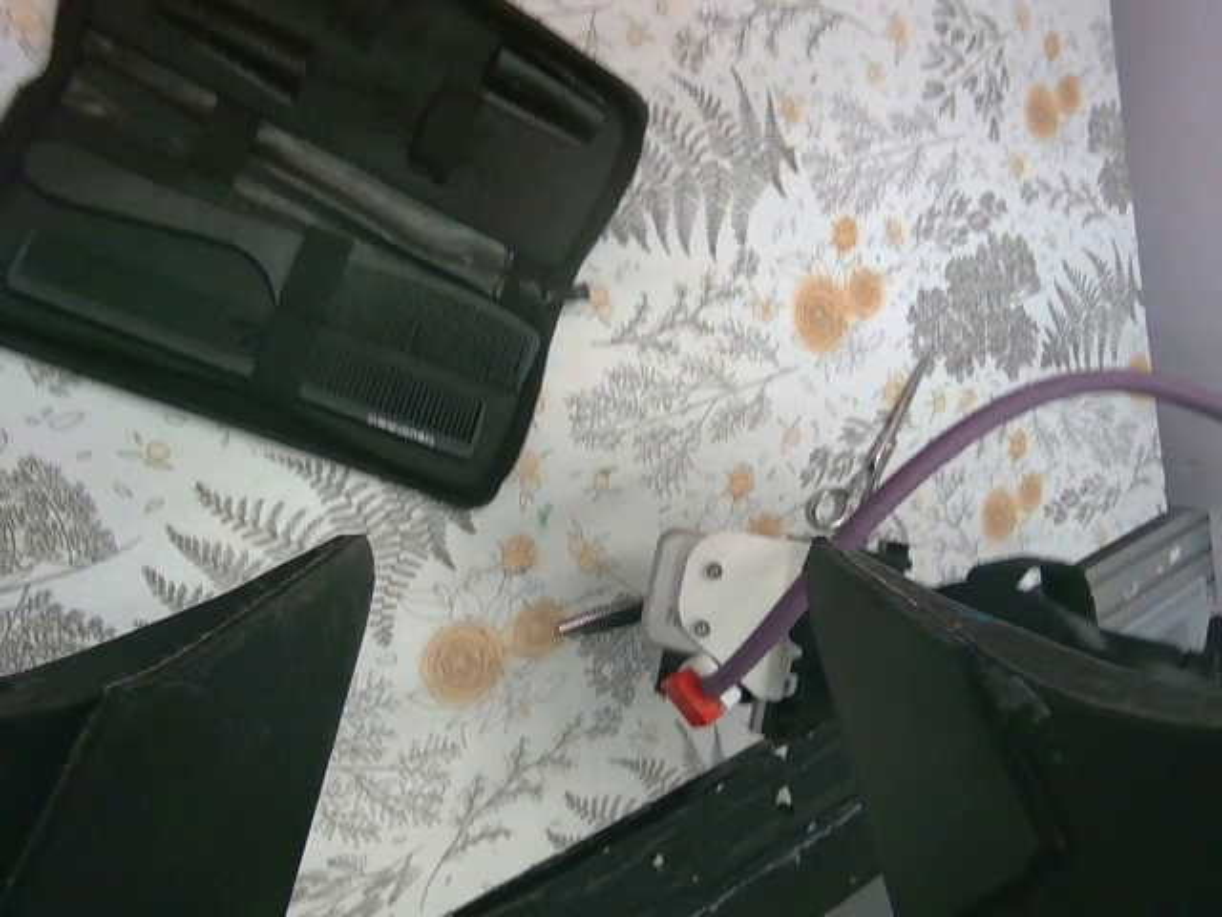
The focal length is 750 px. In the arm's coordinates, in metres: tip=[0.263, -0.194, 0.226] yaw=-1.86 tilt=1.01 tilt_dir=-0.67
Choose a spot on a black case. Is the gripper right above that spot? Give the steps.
Black case: at (388, 354)
Where the gripper would land: (356, 516)
Offset right in the image: about 0.010 m
Offset up in the image: about 0.071 m
Image right, in the arm's axes = (cos(yaw), sin(yaw)) = (cos(-1.86), sin(-1.86)) = (-0.285, -0.958)
Image up, in the arm's axes = (-sin(yaw), cos(yaw)) = (0.958, -0.285)
Move = offset right * image right + offset up * image up = 0.010 * (-0.285, -0.958) + 0.071 * (0.958, -0.285) = (0.065, -0.030) m
Goal = tip + move = (0.263, -0.194) + (0.065, -0.030) = (0.328, -0.224) m
Length of the move = sqrt(0.065^2 + (-0.030)^2) = 0.072 m
Lined up (within 0.02 m)? 0.072 >= 0.02, so no
